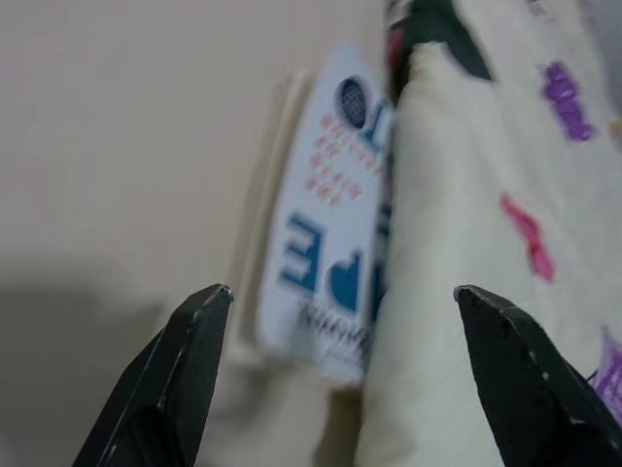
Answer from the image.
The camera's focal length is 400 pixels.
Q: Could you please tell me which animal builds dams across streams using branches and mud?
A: The beaver
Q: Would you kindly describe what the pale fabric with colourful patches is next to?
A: It is next to a book-like object with a white, blue and red printed face.
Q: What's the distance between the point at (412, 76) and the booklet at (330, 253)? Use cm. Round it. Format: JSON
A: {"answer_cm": 19}
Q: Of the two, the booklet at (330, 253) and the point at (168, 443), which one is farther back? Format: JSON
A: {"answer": "booklet at (330, 253)"}
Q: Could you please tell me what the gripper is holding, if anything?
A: The gripper isn't holding anything, as its fingers are open and apart.
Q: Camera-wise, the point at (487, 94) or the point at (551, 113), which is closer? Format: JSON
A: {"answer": "point at (487, 94)"}
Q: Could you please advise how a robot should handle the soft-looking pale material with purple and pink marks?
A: Pinch a raised fold gently and lift slowly so that it doesn't snag or drag other things along.
